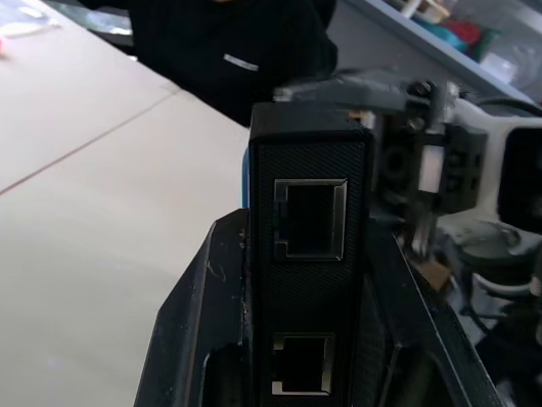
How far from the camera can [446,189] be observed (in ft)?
0.497

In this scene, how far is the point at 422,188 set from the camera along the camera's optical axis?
0.153m

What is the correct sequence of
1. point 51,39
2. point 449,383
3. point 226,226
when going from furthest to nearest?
point 51,39 > point 226,226 > point 449,383

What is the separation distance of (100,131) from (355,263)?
401 millimetres

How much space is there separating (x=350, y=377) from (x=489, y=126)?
11.5 cm

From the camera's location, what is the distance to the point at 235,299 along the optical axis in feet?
0.208

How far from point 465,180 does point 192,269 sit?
11.8 cm

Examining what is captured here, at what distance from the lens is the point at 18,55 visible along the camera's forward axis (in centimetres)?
45.1

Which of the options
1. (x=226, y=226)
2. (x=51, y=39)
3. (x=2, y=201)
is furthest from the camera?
(x=51, y=39)

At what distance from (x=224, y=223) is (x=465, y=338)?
0.049 m

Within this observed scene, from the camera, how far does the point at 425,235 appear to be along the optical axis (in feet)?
0.517

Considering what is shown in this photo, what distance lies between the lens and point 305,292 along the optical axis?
73 mm

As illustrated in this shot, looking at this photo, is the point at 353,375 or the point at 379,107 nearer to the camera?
the point at 353,375

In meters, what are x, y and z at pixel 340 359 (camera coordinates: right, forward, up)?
(0.013, 0.077, -0.029)

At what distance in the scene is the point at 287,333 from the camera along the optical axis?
0.245 feet

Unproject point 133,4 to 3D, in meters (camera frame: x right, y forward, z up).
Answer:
(-0.276, 0.781, 0.401)

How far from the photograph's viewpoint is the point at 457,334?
0.063 metres

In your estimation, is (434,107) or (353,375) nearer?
(353,375)

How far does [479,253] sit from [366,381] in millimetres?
247

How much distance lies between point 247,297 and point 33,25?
0.642 metres

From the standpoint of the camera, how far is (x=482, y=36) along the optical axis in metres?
1.326

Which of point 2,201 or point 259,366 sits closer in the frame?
point 259,366

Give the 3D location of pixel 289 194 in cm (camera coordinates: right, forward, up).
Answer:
(0.3, 7.0, 0.2)
